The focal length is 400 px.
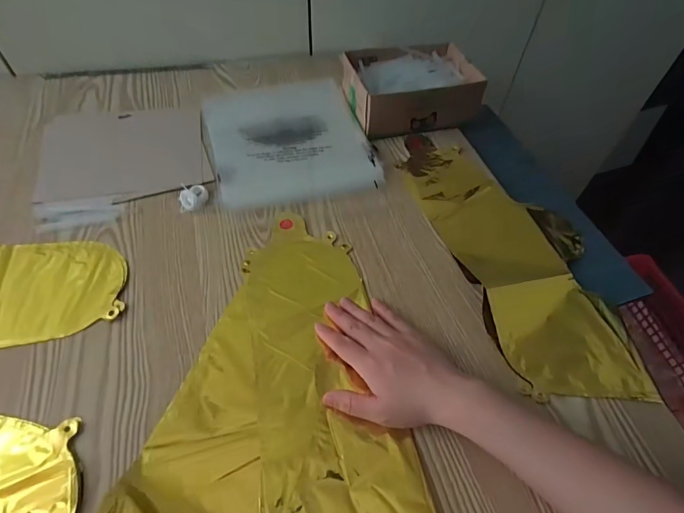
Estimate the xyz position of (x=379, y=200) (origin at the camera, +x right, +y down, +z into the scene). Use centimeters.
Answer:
(4.9, -7.2, 51.4)

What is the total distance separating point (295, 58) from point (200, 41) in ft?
0.54

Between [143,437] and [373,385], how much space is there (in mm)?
197

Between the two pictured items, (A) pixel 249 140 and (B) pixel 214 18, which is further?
(B) pixel 214 18

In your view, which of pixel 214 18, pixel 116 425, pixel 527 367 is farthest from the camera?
pixel 214 18

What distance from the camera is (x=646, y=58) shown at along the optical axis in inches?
39.88

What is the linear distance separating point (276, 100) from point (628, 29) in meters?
1.00

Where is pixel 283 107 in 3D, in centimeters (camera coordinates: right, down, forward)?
(-8.9, -22.7, 61.8)

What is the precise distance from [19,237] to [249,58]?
1.524 feet

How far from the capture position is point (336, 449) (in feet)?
1.11

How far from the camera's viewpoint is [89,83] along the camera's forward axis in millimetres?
649

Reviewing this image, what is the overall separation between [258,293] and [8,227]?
11.92 inches

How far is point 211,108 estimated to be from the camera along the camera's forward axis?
1.966ft

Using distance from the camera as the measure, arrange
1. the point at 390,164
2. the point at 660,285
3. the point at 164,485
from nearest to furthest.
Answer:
the point at 164,485
the point at 390,164
the point at 660,285

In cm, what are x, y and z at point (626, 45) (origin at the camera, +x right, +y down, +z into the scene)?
(76.3, -56.7, 103.7)

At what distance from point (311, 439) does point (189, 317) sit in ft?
0.56

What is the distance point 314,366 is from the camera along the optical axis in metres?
0.38

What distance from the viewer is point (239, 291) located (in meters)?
0.43

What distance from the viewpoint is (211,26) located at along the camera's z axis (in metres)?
0.69

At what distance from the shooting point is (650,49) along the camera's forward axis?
100.2cm

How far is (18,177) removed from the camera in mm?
518

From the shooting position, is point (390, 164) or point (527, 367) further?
point (390, 164)

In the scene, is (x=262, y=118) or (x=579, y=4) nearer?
(x=262, y=118)
